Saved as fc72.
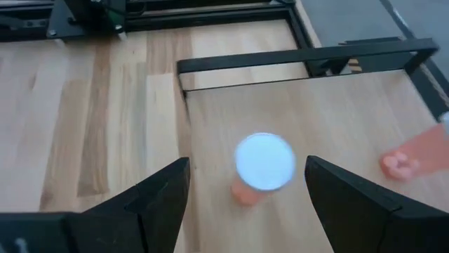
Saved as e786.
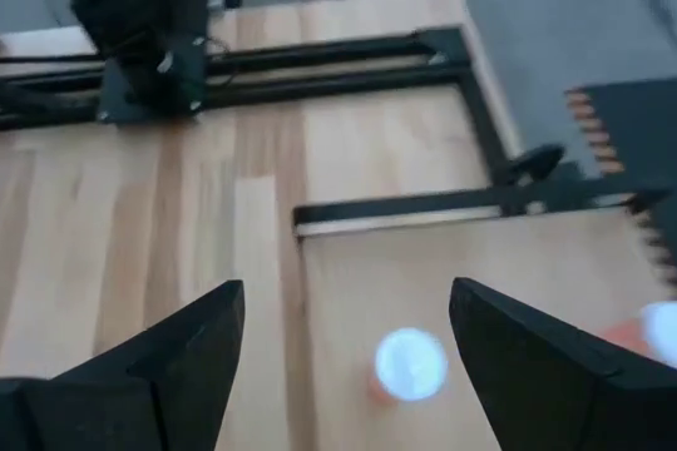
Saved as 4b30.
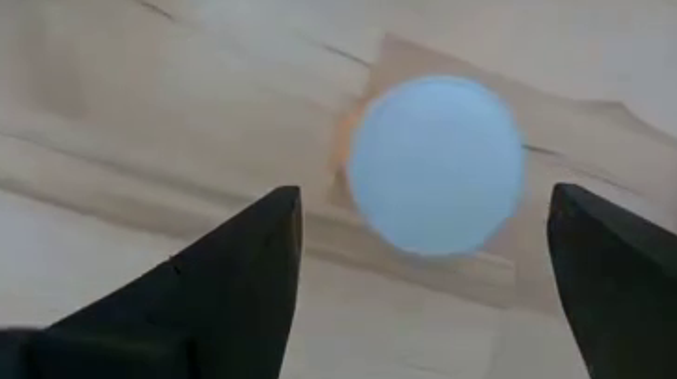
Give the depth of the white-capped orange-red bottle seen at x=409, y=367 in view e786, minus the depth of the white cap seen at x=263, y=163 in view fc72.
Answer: 5.3 centimeters.
